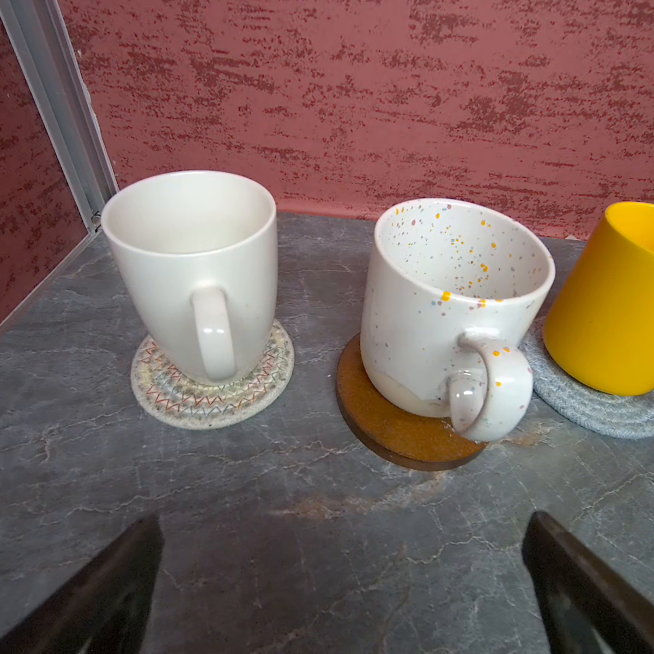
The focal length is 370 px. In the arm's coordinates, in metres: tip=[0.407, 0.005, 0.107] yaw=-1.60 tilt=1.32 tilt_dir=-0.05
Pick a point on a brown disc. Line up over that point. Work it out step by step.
Brown disc: pixel (394, 431)
Where the gripper would land: (325, 630)
Offset right in the image ≈ 0.038 m
Offset up in the image ≈ 0.085 m
Image right, in the arm's axes = (cos(yaw), sin(yaw)) = (cos(-1.60), sin(-1.60)) = (-0.029, -1.000)
Image up, in the arm's axes = (-sin(yaw), cos(yaw)) = (1.000, -0.029)
Move = offset right × image right + offset up × image up = 0.038 × (-0.029, -1.000) + 0.085 × (1.000, -0.029) = (0.084, -0.040) m
Goal = tip + move = (0.407, 0.005) + (0.084, -0.040) = (0.491, -0.035) m
Length of the move = √(0.084² + (-0.040)²) = 0.093 m
Already lined up (within 0.02 m)? 0.093 ≥ 0.02, so no
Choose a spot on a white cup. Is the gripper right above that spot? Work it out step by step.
White cup: pixel (197, 266)
Where the gripper would land: (325, 630)
Offset right in the image ≈ -0.063 m
Offset up in the image ≈ 0.097 m
Image right, in the arm's axes = (cos(yaw), sin(yaw)) = (cos(-1.60), sin(-1.60)) = (-0.029, -1.000)
Image up, in the arm's axes = (-sin(yaw), cos(yaw)) = (1.000, -0.029)
Move = offset right × image right + offset up × image up = -0.063 × (-0.029, -1.000) + 0.097 × (1.000, -0.029) = (0.099, 0.060) m
Goal = tip + move = (0.407, 0.005) + (0.099, 0.060) = (0.506, 0.065) m
Length of the move = √(0.099² + 0.060²) = 0.116 m
Lined up (within 0.02 m)? 0.116 ≥ 0.02, so no
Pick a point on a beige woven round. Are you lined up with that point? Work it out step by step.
Beige woven round: pixel (213, 397)
Where the gripper would land: (325, 630)
Offset right in the image ≈ -0.074 m
Offset up in the image ≈ 0.108 m
Image right, in the arm's axes = (cos(yaw), sin(yaw)) = (cos(-1.60), sin(-1.60)) = (-0.029, -1.000)
Image up, in the arm's axes = (-sin(yaw), cos(yaw)) = (1.000, -0.029)
Move = offset right × image right + offset up × image up = -0.074 × (-0.029, -1.000) + 0.108 × (1.000, -0.029) = (0.110, 0.071) m
Goal = tip + move = (0.407, 0.005) + (0.110, 0.071) = (0.517, 0.076) m
Length of the move = √(0.110² + 0.071²) = 0.131 m
Lined up (within 0.02 m)? 0.131 ≥ 0.02, so no
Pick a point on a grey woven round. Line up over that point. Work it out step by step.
Grey woven round: pixel (604, 407)
Where the gripper would land: (325, 630)
Offset right in the image ≈ 0.185 m
Offset up in the image ≈ 0.112 m
Image right, in the arm's axes = (cos(yaw), sin(yaw)) = (cos(-1.60), sin(-1.60)) = (-0.029, -1.000)
Image up, in the arm's axes = (-sin(yaw), cos(yaw)) = (1.000, -0.029)
Move = offset right × image right + offset up × image up = 0.185 × (-0.029, -1.000) + 0.112 × (1.000, -0.029) = (0.107, -0.188) m
Goal = tip + move = (0.407, 0.005) + (0.107, -0.188) = (0.514, -0.183) m
Length of the move = √(0.107² + (-0.188)²) = 0.216 m
Already lined up (within 0.02 m)? 0.216 ≥ 0.02, so no
